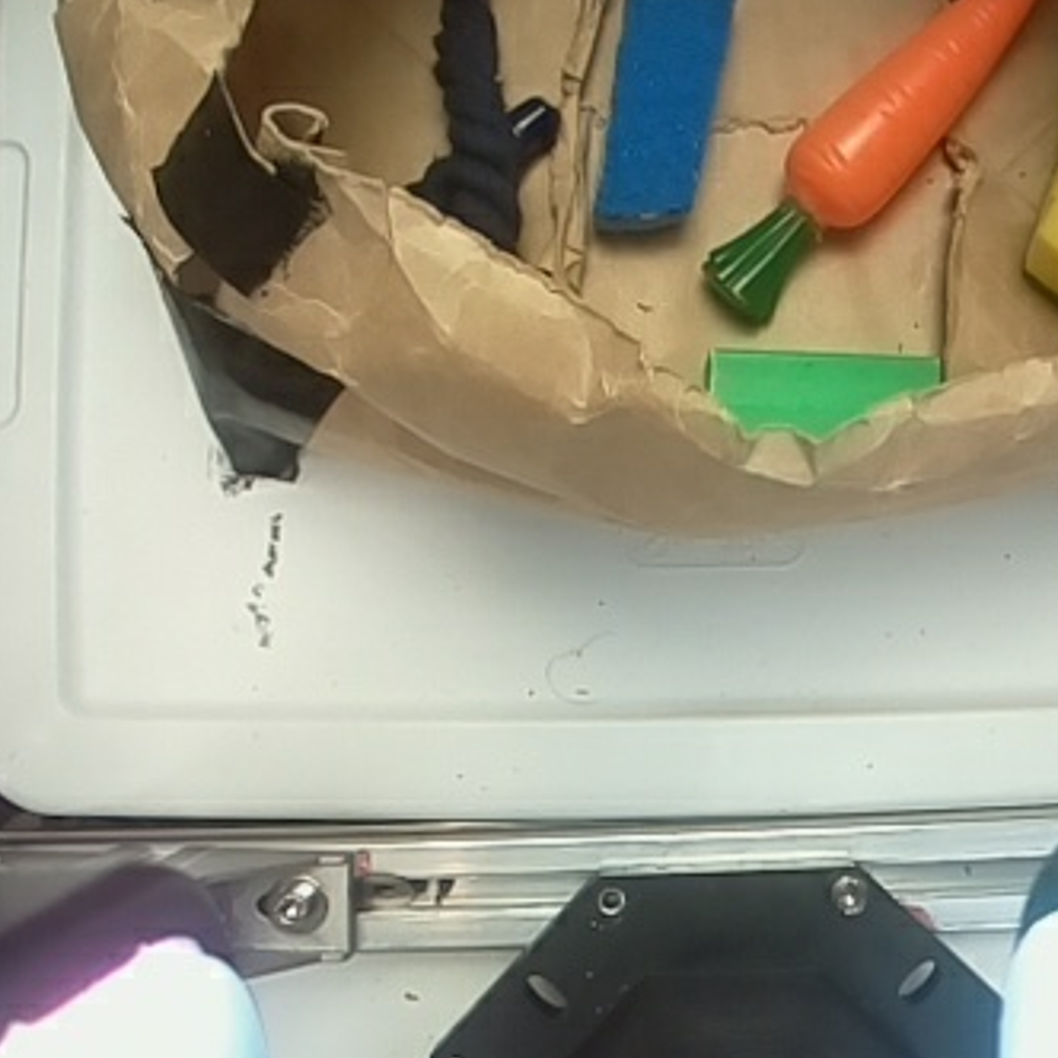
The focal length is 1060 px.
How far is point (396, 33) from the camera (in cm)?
28.6
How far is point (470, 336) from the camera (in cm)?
16.3
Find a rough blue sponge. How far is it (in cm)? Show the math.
Position in the image: (677, 17)
Opposite edges: (612, 97), (713, 111)
Size in the image = √((713 - 612)² + (111 - 97)²) = 102 px
True size ≈ 2.6 cm
Distance from the camera = focal length · true size / size in the image = 1060 · 2.6 / 102 = 27.0 cm
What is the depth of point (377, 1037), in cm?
27.1
